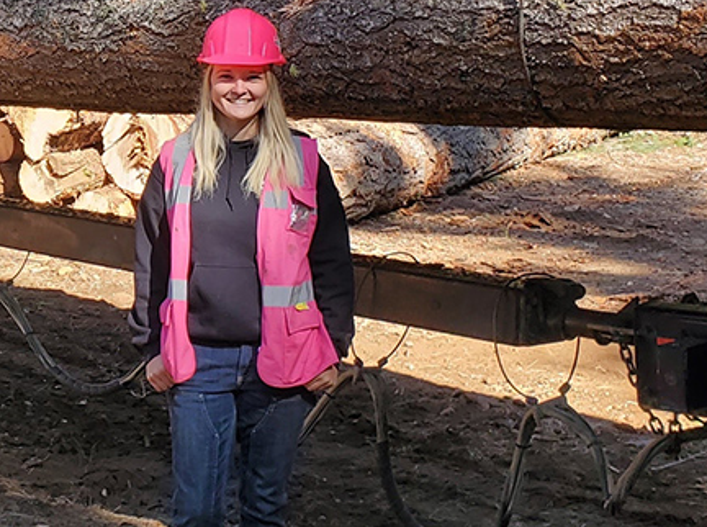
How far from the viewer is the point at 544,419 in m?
6.89

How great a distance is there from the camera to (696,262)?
1049cm

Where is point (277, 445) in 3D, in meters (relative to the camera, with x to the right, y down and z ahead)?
(-0.22, 0.53, 4.18)

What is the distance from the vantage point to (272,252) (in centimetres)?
404

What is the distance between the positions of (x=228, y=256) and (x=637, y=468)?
1.35 meters

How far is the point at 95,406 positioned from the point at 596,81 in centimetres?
389

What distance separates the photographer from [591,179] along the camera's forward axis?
45.4ft

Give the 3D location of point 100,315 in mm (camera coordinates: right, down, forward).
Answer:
(-1578, 325, 8917)

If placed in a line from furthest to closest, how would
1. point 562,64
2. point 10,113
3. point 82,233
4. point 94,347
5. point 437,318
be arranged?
point 10,113 > point 94,347 > point 82,233 > point 437,318 > point 562,64

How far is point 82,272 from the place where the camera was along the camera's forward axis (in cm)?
1020

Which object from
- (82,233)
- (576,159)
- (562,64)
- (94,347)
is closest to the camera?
(562,64)

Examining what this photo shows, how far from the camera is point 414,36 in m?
4.13

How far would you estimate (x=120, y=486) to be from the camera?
5.95 metres

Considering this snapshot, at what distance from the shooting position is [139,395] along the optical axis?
23.2 ft

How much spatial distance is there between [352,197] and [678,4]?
7.77 m

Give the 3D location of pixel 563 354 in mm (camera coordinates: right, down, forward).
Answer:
(1152, 498, 8154)

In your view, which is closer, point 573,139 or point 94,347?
point 94,347

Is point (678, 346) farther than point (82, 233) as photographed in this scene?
No

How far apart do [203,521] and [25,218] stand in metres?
2.04

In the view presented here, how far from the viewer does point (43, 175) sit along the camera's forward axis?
10.7m

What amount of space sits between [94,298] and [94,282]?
55 centimetres

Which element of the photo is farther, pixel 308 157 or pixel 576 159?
pixel 576 159

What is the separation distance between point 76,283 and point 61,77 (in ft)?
16.2
